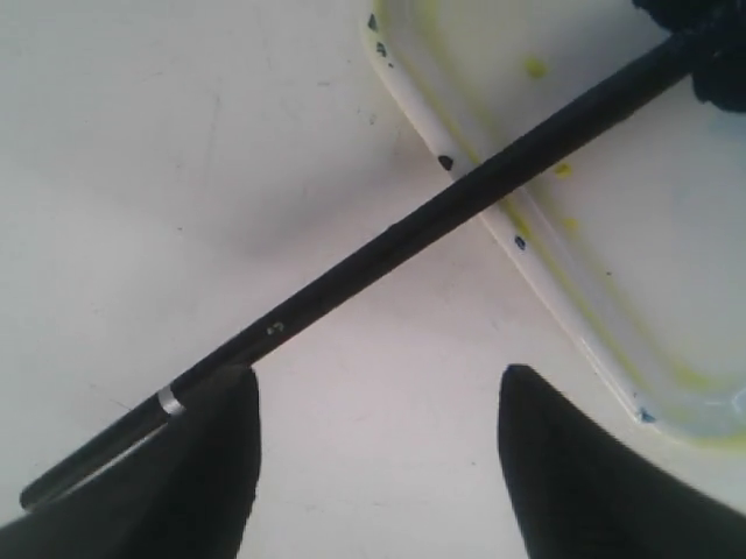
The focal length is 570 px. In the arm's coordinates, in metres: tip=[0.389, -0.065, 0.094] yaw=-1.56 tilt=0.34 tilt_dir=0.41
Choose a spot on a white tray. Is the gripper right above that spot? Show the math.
White tray: at (627, 235)
Spot straight below the gripper: (406, 337)
Error right in the picture ≈ 0.070 m
Error up in the picture ≈ 0.034 m
Picture right, in the arm's axes = (cos(yaw), sin(yaw)) = (cos(-1.56), sin(-1.56)) = (0.011, -1.000)
Picture up, in the arm's axes = (-sin(yaw), cos(yaw)) = (1.000, 0.011)
Move = error right * picture right + error up * picture up = 0.070 * (0.011, -1.000) + 0.034 * (1.000, 0.011) = (0.035, -0.070) m
Goal = tip + move = (0.389, -0.065) + (0.035, -0.070) = (0.424, -0.135) m
Length of the move = sqrt(0.035^2 + (-0.070)^2) = 0.078 m
Lined up (within 0.02 m)? 0.078 >= 0.02, so no
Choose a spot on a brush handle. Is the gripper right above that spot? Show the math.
Brush handle: at (604, 105)
Spot straight below the gripper: (406, 337)
Error right in the picture ≈ 0.058 m
Error up in the picture ≈ 0.072 m
Picture right, in the arm's axes = (cos(yaw), sin(yaw)) = (cos(-1.56), sin(-1.56)) = (0.011, -1.000)
Picture up, in the arm's axes = (-sin(yaw), cos(yaw)) = (1.000, 0.011)
Move = error right * picture right + error up * picture up = 0.058 * (0.011, -1.000) + 0.072 * (1.000, 0.011) = (0.073, -0.057) m
Goal = tip + move = (0.389, -0.065) + (0.073, -0.057) = (0.462, -0.122) m
Length of the move = sqrt(0.073^2 + (-0.057)^2) = 0.093 m
Lined up (within 0.02 m)? 0.093 >= 0.02, so no
